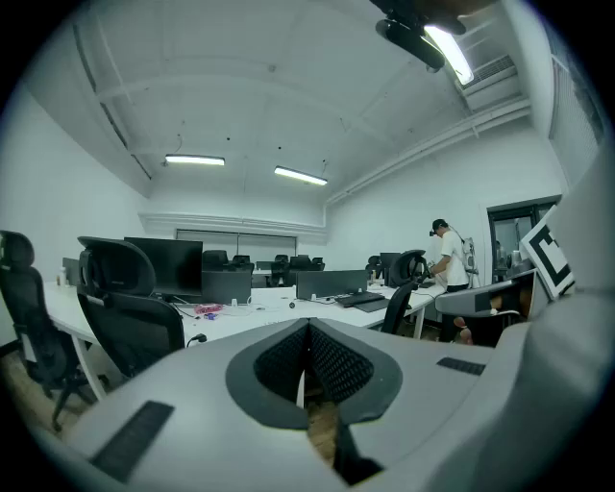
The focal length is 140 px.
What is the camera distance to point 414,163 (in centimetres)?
205.7

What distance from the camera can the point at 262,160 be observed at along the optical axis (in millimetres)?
2946

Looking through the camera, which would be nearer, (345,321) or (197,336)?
(197,336)

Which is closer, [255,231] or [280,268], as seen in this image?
[280,268]

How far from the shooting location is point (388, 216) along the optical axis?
2.577m

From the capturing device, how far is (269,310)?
0.927 m

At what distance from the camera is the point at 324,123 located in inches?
80.09

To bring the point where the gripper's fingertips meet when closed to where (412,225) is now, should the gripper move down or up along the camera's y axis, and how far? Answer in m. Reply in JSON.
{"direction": "up", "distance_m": 0.431}

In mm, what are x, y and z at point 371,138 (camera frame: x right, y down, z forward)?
(1220, -2065, 2244)

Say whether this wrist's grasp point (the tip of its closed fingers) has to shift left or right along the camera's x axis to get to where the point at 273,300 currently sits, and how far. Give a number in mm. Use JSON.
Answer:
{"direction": "left", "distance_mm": 293}

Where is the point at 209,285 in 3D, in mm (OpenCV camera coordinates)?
(-684, 272, 897)

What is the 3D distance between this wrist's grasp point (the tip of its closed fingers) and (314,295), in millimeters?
1151

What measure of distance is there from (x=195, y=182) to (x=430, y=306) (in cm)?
556.3

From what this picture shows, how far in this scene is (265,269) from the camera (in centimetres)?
371.1

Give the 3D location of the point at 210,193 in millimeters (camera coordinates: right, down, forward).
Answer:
(-2367, -1331, 3081)

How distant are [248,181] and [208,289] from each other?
11.139 ft

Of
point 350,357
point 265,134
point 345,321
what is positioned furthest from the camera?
point 265,134

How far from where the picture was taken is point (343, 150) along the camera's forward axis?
264.1 cm

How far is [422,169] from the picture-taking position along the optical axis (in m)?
1.941

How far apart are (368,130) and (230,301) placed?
10.416 ft

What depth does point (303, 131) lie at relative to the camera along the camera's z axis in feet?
7.257

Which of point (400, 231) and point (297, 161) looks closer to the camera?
point (400, 231)

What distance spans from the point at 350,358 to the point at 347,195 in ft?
13.160

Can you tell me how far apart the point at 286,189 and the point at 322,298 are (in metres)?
3.444

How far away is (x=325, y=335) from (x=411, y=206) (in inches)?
112.53

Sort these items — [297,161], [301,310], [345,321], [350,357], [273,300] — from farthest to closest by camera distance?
1. [297,161]
2. [273,300]
3. [301,310]
4. [345,321]
5. [350,357]

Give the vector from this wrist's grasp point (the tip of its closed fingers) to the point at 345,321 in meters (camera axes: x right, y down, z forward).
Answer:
(0.214, 0.375, 0.663)
